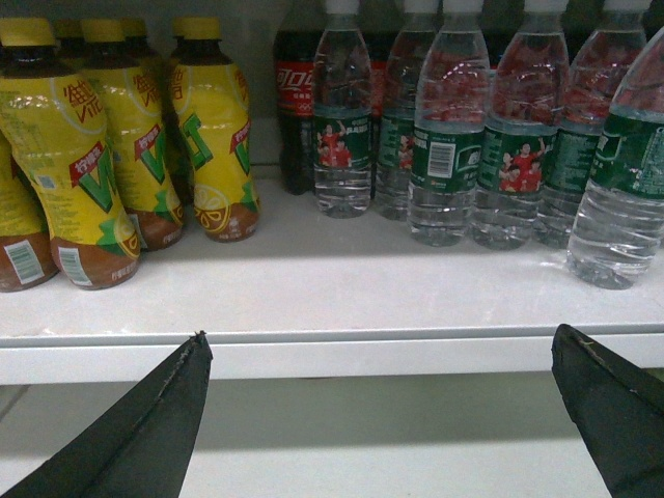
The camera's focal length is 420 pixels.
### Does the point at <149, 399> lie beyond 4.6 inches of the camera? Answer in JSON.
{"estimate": false}

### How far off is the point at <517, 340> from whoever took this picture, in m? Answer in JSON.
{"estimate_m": 0.313}

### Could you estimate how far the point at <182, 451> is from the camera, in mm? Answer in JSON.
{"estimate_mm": 85}

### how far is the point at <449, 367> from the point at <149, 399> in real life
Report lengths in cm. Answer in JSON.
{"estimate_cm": 27.5}

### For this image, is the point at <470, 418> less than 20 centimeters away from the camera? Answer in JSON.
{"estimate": false}

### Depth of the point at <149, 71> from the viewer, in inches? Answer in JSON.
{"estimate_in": 14.8}

